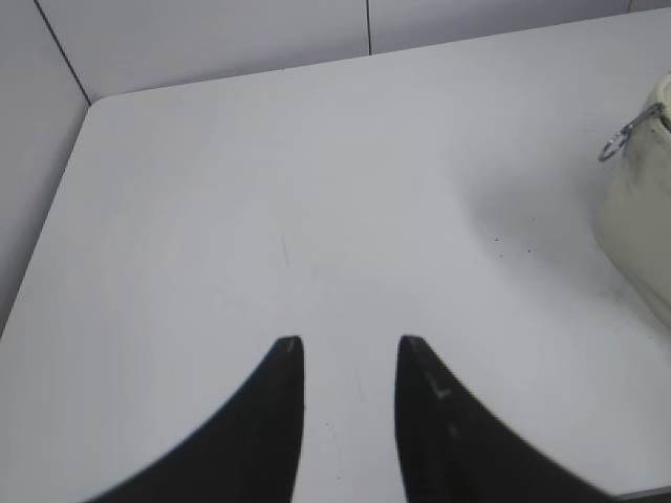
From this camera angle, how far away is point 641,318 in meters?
0.411

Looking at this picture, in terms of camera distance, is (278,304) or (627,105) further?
(627,105)

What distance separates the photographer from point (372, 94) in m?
0.663

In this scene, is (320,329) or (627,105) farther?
(627,105)

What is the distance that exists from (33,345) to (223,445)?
0.436 metres

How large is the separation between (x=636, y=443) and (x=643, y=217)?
15.7 centimetres

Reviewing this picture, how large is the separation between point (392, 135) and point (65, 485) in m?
0.454

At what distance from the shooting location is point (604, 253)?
18.09 inches

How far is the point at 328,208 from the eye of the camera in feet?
1.720

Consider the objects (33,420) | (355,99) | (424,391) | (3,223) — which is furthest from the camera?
(355,99)

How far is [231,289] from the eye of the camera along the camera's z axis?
1.508ft

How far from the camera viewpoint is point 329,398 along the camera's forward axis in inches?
15.02

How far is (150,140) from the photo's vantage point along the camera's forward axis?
2.056 ft

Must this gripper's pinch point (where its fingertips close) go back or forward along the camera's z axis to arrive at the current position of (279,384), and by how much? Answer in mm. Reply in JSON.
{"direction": "back", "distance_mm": 27}

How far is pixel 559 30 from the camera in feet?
2.428

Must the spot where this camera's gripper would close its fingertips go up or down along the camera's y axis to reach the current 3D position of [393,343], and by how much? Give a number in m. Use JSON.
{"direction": "down", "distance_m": 0.052}

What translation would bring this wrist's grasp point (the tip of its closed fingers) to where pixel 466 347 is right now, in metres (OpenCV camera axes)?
(0.097, 0.054, 0.283)

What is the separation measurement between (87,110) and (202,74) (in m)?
0.163

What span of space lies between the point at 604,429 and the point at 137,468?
32.1cm

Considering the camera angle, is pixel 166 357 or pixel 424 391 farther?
pixel 166 357

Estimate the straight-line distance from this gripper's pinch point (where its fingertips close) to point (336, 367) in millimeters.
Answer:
287

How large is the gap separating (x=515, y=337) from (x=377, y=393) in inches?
4.66

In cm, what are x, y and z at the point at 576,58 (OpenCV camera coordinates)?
(31.5, -23.7, 68.8)

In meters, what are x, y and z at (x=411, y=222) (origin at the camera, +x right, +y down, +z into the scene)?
(0.071, -0.014, 0.501)

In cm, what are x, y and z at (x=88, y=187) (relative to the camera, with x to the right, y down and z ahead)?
(-27.7, -5.5, 57.4)

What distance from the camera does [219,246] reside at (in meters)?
0.497

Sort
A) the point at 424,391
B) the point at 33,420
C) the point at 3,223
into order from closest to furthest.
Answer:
the point at 424,391
the point at 33,420
the point at 3,223
